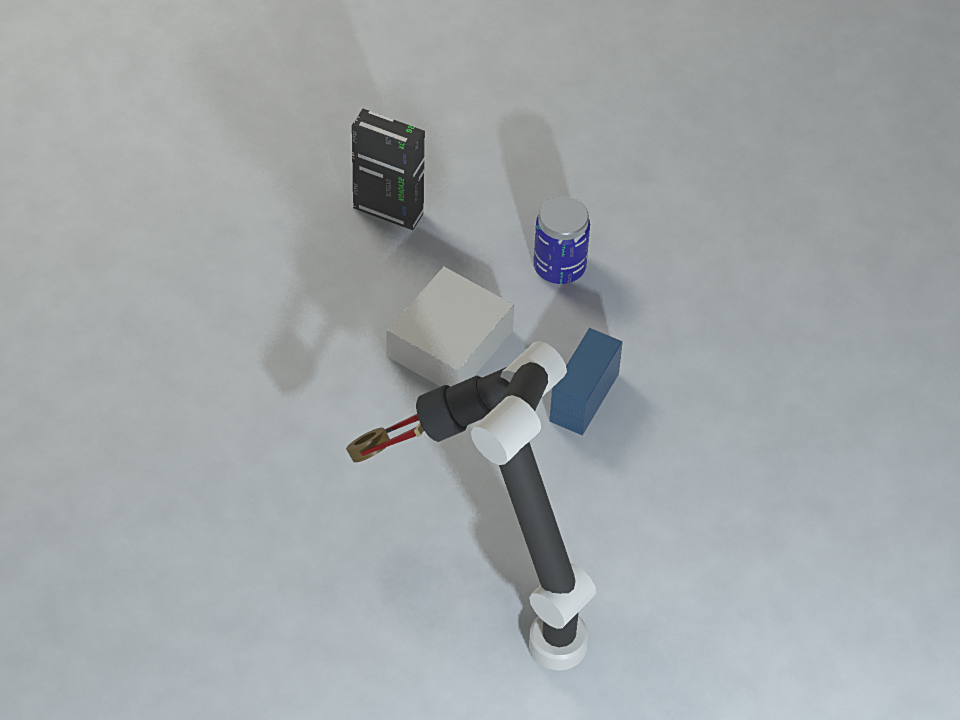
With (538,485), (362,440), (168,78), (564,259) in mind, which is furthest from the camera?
(168,78)

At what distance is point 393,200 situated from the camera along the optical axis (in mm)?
3869

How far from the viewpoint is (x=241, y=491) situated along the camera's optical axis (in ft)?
11.909

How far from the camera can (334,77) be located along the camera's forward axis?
407.5cm

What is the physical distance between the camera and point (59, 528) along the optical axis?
11.770ft

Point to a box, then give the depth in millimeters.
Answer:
(450, 329), 3724 millimeters

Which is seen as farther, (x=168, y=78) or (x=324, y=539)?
(x=168, y=78)

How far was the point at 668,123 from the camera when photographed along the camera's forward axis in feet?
13.247

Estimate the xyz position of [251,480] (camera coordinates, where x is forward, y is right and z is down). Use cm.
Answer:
(364.1, -30.4, 16.0)

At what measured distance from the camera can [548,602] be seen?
11.052ft

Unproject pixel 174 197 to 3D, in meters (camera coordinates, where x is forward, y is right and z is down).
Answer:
(3.928, -0.438, -0.233)

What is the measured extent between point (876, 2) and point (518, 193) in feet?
2.226

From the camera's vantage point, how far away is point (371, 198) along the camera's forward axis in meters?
3.887

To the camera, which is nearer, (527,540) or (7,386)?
(527,540)

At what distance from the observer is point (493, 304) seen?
12.308ft

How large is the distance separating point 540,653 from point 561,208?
66.8cm

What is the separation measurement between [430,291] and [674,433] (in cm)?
38.8

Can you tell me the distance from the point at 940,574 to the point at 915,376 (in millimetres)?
321

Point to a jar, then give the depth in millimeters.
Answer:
(561,240), 3774 millimeters
